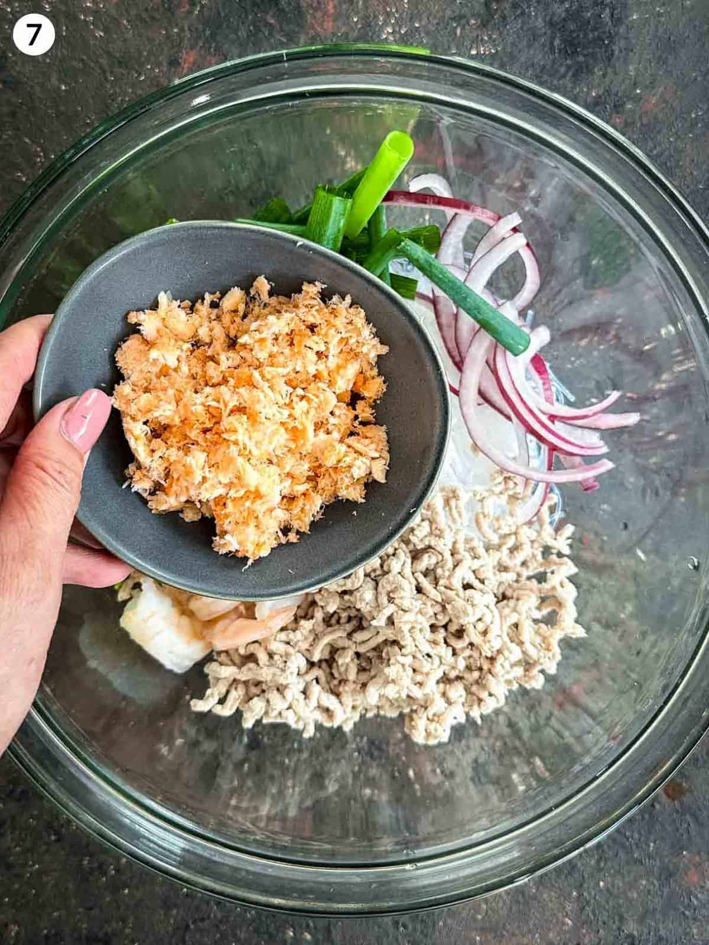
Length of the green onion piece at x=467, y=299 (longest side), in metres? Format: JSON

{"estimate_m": 0.058}

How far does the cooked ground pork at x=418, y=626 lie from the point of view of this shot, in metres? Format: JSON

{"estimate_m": 0.393}

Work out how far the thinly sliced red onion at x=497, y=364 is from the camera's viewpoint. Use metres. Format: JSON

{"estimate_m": 0.405}

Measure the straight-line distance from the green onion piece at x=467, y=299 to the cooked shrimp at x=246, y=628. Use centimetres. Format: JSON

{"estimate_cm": 12.9}

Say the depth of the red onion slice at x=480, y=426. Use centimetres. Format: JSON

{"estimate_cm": 41.6}

